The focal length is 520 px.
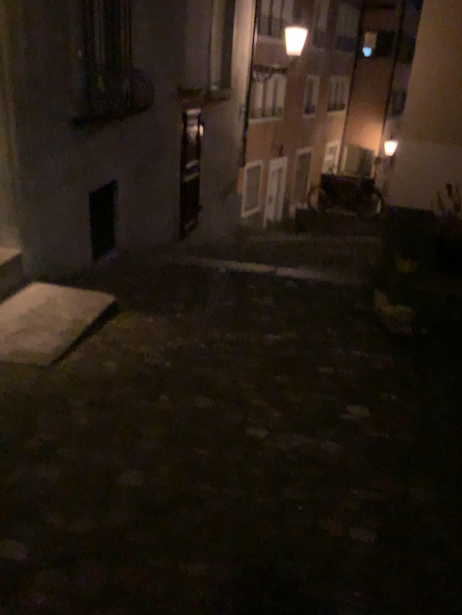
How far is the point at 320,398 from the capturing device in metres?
2.69

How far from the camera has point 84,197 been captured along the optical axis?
4.40 meters

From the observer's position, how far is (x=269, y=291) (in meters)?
4.58

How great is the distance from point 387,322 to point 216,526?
8.24 ft

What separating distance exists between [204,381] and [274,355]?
23.8 inches

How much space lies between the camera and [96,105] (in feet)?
13.8

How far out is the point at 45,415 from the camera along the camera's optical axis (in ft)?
7.42

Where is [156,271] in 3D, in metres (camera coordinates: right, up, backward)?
(-0.69, 0.27, -4.81)

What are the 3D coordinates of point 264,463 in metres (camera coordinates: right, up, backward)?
(0.14, -0.66, -2.10)

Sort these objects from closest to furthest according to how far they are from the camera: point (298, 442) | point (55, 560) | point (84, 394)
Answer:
point (55, 560) < point (298, 442) < point (84, 394)

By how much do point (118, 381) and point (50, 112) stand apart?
2.15 metres

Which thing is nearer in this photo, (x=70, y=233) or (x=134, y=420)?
(x=134, y=420)

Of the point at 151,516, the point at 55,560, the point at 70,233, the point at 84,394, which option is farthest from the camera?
the point at 70,233

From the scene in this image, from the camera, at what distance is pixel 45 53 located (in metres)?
3.50

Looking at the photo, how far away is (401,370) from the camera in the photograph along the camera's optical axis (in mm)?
3148

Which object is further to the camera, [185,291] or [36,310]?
[185,291]

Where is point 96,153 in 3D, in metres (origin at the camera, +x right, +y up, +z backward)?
(-1.18, 1.29, -4.54)

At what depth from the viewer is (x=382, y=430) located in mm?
2465

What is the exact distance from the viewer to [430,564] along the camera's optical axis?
170cm

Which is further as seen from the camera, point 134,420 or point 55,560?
point 134,420

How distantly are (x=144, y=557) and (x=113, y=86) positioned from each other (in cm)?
385

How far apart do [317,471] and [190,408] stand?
0.68 metres

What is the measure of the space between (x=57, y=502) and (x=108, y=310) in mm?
1859
